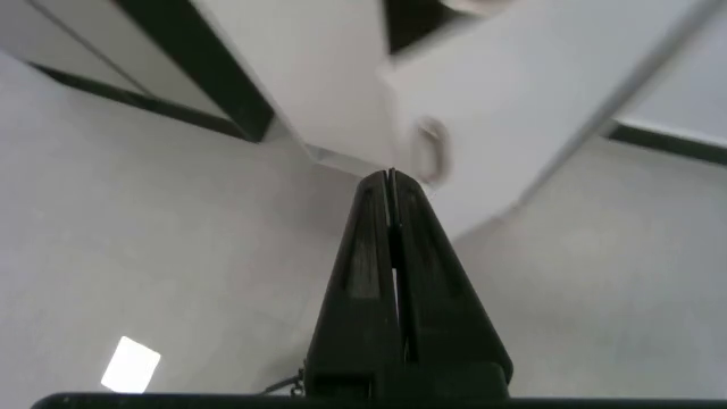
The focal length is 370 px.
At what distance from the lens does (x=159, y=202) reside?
1182mm

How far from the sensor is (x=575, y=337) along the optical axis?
33.10 inches

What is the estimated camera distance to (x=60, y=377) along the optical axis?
1.150 metres

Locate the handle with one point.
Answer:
[429, 148]

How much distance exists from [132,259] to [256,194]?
46.1 cm

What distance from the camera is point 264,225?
1.078 m

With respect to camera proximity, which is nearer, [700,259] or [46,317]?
[700,259]

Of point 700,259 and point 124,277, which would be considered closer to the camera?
point 700,259

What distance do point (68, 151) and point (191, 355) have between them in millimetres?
874

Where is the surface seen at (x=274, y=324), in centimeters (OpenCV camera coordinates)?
(-23.4, 33.5, 101.6)

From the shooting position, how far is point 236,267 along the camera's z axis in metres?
1.073

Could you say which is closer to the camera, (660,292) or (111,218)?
(660,292)

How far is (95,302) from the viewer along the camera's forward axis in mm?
1170

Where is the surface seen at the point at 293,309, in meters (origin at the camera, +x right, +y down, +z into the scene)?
(-0.180, 0.292, 1.010)

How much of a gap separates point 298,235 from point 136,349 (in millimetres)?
607

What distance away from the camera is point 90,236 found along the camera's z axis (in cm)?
122.2

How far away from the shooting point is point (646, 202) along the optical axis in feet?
2.868

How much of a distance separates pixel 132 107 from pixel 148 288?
63.5 centimetres
